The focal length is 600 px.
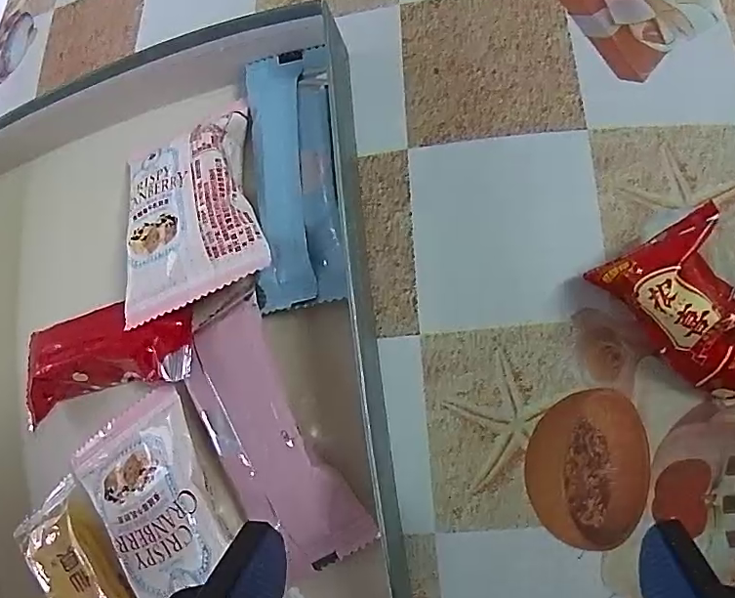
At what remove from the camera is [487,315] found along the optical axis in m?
0.19

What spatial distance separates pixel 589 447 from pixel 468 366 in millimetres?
47

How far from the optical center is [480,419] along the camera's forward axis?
0.19 meters

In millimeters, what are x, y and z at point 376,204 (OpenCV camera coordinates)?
(3, -33, 206)

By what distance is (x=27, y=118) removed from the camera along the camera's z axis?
220 millimetres

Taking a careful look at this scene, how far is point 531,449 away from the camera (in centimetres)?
18.0

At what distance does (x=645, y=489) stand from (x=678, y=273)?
0.228ft

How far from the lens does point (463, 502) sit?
0.601 feet

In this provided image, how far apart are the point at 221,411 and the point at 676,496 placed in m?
0.15

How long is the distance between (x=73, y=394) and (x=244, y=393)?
0.259 feet

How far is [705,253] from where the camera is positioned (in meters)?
0.17

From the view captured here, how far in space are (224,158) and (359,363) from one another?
0.292ft

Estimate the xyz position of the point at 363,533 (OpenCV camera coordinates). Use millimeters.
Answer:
(-3, 74, 181)

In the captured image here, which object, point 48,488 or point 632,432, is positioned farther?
point 48,488

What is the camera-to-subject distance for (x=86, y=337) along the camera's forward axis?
0.665 ft

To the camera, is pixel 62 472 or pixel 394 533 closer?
pixel 394 533

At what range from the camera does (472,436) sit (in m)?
0.19

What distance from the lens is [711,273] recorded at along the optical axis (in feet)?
0.51

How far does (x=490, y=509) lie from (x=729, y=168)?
0.14 metres

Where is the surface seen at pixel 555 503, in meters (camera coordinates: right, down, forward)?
(0.059, 0.064, 0.175)
